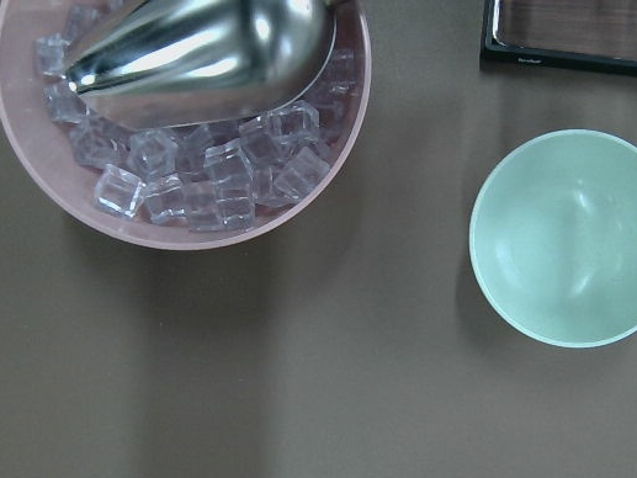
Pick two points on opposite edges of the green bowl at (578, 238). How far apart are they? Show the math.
Physical size ≈ 13.7 cm
Edge pixels: (577, 129), (577, 348)
Size in pixels = 348 − 129 = 219 px
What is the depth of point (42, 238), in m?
0.392
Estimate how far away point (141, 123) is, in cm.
32.7
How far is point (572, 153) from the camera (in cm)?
37.2
